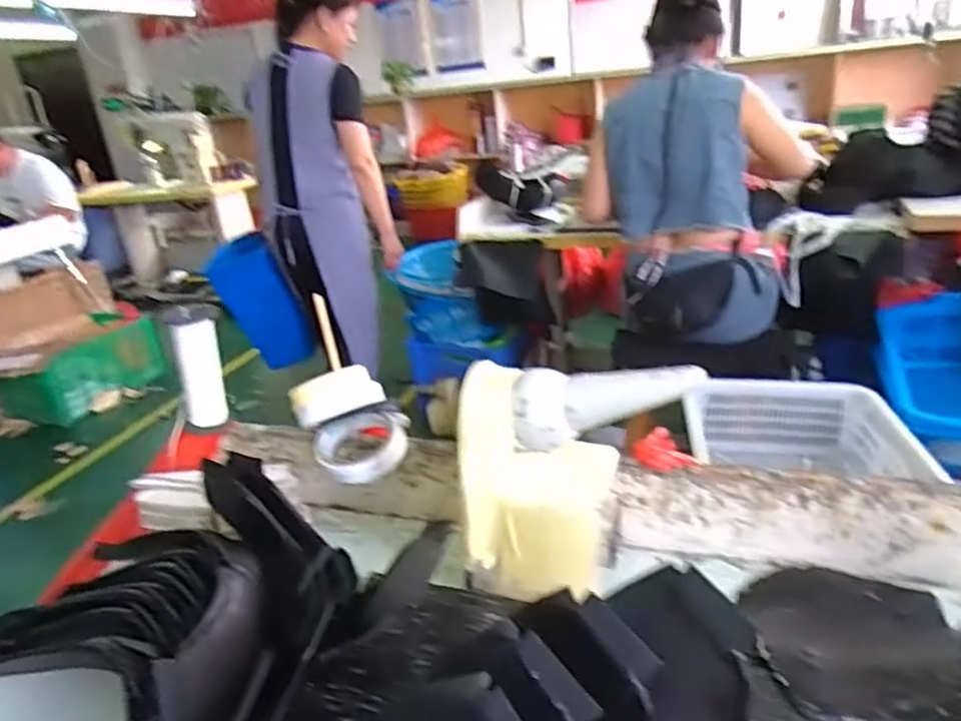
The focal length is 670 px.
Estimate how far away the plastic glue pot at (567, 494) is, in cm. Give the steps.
Opposite edges: (463, 379), (708, 379)
Real size ≈ 20.9 cm
Apparent size = 708 - 463 = 245 px
Distance from the camera = focal length × real size / apparent size = 670 × 20.9 / 245 = 57.2 cm
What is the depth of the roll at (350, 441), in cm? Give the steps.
Opposite edges: (313, 446), (408, 446)
Real size ≈ 10.6 cm
Apparent size = 408 - 313 = 95 px
Distance from the camera = focal length × real size / apparent size = 670 × 10.6 / 95 = 74.8 cm
